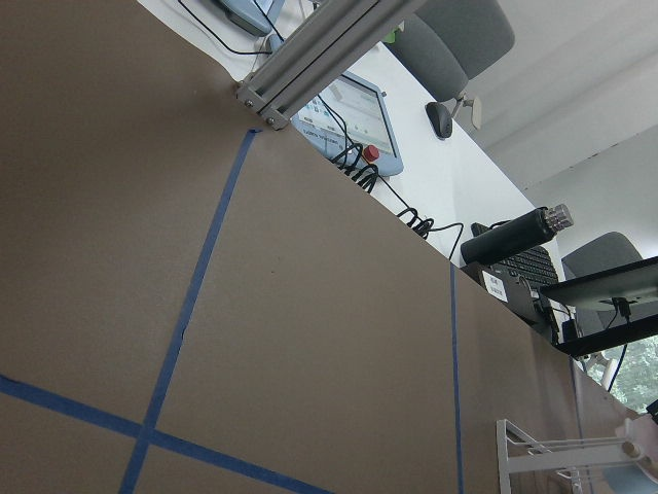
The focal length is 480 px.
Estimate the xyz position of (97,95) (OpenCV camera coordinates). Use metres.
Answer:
(-0.206, -0.137, 0.423)

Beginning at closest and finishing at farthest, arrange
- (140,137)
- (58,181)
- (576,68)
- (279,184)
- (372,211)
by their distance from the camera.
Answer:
1. (58,181)
2. (140,137)
3. (279,184)
4. (372,211)
5. (576,68)

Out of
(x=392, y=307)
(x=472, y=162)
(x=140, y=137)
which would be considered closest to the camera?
(x=140, y=137)

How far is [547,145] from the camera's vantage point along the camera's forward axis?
2279mm

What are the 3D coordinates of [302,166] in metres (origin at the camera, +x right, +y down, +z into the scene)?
(-0.033, -0.104, 0.595)

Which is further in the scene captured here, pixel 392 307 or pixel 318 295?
pixel 392 307

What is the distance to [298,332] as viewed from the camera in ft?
1.58

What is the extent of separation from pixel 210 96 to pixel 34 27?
172mm

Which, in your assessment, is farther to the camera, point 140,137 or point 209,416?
point 140,137

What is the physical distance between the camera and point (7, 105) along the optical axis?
362mm

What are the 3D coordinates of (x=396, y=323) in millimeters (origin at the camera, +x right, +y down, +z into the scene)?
(85, 94, 605)

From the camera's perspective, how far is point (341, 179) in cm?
64.5

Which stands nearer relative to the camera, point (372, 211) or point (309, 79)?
point (309, 79)

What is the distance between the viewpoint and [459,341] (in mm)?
697

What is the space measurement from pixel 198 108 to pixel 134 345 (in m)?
0.27

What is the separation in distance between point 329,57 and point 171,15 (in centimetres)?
33.1

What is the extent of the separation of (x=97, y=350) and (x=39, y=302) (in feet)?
0.17

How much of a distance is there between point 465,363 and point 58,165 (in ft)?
1.85

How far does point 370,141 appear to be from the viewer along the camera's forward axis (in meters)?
0.91

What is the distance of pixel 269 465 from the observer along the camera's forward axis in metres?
0.40

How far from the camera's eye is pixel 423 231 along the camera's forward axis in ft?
2.75

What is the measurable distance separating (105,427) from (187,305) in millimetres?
114

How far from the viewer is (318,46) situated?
1.605 feet
